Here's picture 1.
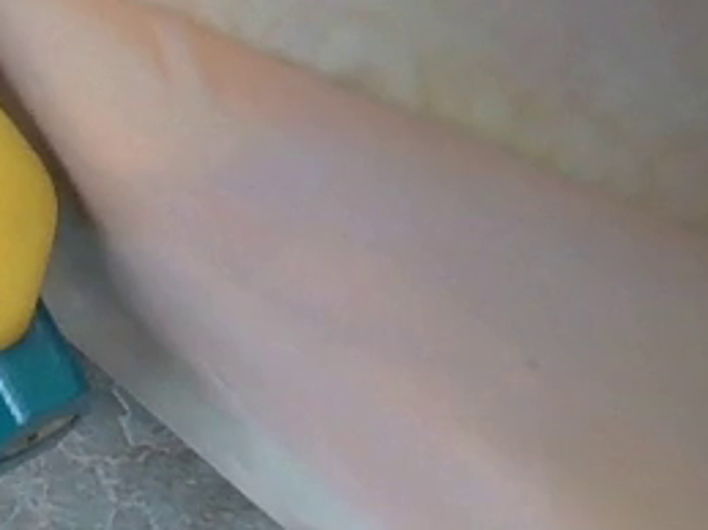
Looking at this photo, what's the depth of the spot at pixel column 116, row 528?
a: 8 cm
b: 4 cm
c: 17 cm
c
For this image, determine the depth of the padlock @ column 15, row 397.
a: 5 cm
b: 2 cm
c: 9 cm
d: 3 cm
c
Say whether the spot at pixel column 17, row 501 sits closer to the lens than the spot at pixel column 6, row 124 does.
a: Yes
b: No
b
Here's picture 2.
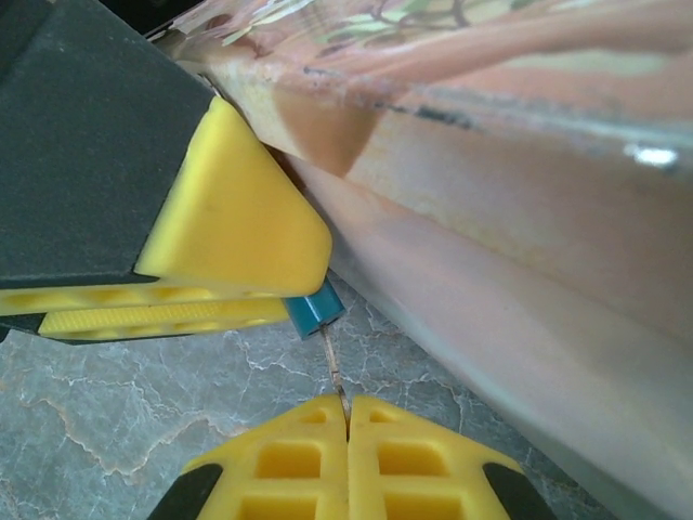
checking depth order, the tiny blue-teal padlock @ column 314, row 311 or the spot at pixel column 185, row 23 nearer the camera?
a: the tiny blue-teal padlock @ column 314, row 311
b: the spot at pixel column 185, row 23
a
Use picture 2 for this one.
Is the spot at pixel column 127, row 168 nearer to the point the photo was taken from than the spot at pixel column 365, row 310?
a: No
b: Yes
b
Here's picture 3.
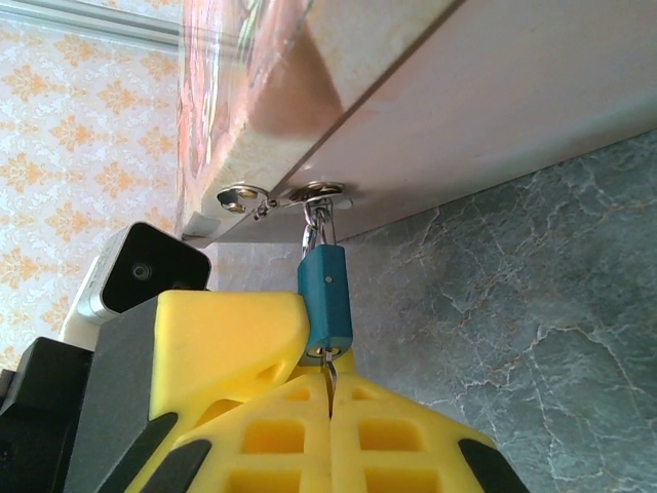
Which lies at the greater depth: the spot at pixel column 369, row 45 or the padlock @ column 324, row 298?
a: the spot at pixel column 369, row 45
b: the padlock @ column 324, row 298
b
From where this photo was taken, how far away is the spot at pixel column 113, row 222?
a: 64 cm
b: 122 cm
a
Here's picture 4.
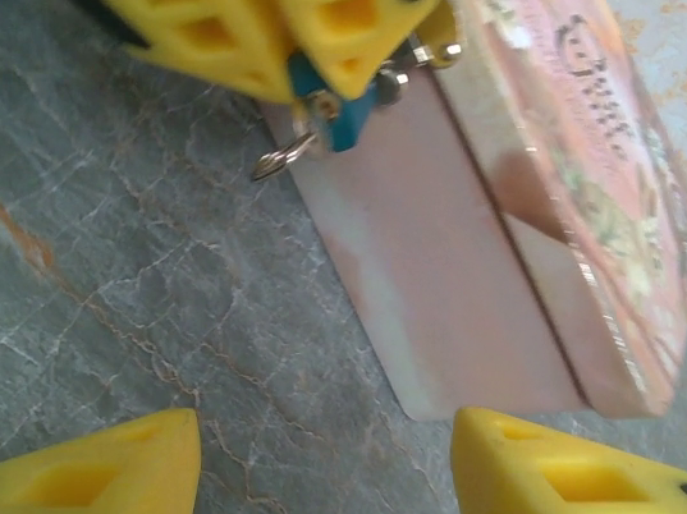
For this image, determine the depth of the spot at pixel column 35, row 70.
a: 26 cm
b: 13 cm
b
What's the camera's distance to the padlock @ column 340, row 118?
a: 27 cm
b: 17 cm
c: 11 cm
c
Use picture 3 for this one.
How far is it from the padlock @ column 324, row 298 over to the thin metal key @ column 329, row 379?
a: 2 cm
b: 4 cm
a
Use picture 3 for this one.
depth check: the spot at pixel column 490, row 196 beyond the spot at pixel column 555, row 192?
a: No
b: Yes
b
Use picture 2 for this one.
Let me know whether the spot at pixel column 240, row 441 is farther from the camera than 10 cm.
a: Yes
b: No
b
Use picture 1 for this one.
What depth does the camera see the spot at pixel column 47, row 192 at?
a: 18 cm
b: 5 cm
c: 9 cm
c
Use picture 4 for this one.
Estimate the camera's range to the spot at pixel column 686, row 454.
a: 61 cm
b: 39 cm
b
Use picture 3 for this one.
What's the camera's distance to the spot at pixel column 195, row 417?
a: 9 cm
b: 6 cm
a
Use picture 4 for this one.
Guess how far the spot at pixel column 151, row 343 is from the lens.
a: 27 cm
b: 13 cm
b
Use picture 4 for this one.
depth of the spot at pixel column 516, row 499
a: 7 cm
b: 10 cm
a
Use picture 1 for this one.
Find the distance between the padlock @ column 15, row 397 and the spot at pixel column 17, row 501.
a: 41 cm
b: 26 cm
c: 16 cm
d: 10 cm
d
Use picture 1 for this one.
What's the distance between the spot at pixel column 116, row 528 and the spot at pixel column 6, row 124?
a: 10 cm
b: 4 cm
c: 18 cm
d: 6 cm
a
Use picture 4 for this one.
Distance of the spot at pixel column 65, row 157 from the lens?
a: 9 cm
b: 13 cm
b
